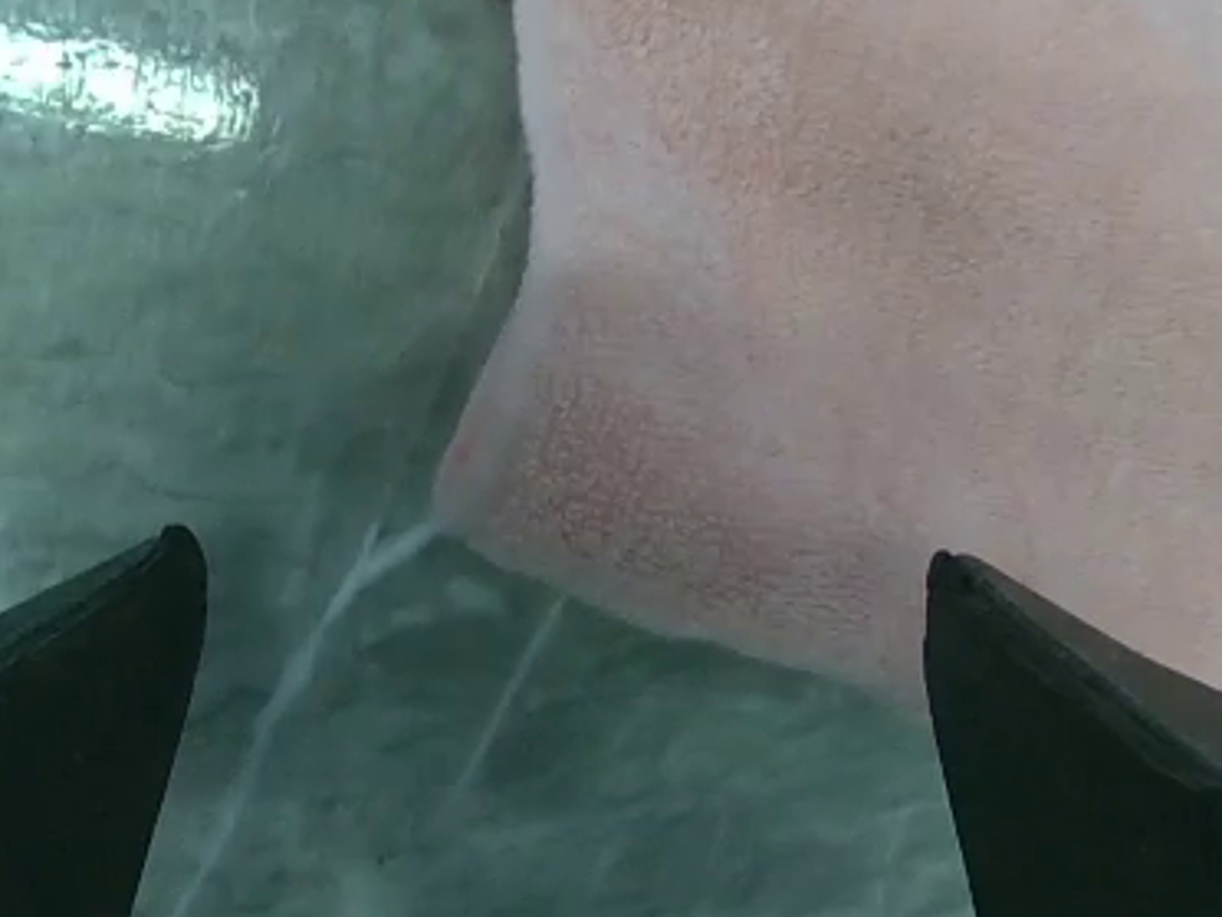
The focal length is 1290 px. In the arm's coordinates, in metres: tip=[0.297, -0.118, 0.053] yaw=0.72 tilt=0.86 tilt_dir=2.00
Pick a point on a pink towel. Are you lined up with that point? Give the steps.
Pink towel: pixel (1092, 64)
Where the gripper would land if lowered vertically: (501, 539)
Gap right in the image ≈ 0.088 m
Gap up in the image ≈ 0.070 m
Image right, in the arm's axes = (cos(yaw), sin(yaw)) = (cos(0.72), sin(0.72)) = (0.752, 0.659)
Image up, in the arm's axes = (-sin(yaw), cos(yaw)) = (-0.659, 0.752)
Move = gap right × image right + gap up × image up = 0.088 × (0.752, 0.659) + 0.070 × (-0.659, 0.752) = (0.020, 0.111) m
Goal = tip + move = (0.297, -0.118) + (0.020, 0.111) = (0.317, -0.007) m
Distance to move = √(0.020² + 0.111²) = 0.113 m
Lined up (within 0.02 m)? 0.113 ≥ 0.02, so no
